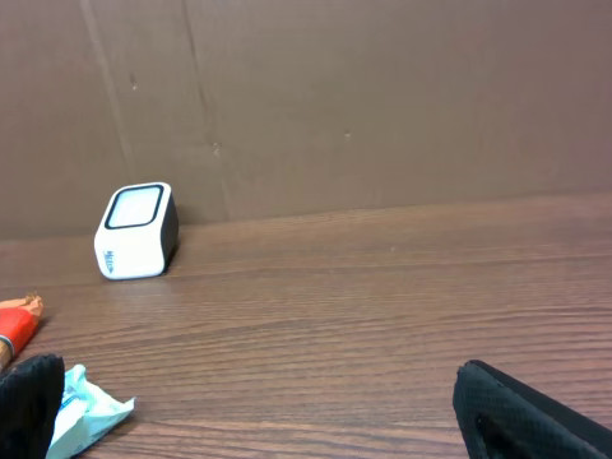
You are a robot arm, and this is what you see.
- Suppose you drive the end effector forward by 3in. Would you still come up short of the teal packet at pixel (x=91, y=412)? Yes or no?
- Yes.
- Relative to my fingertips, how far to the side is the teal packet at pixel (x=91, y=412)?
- 4.9in to the left.
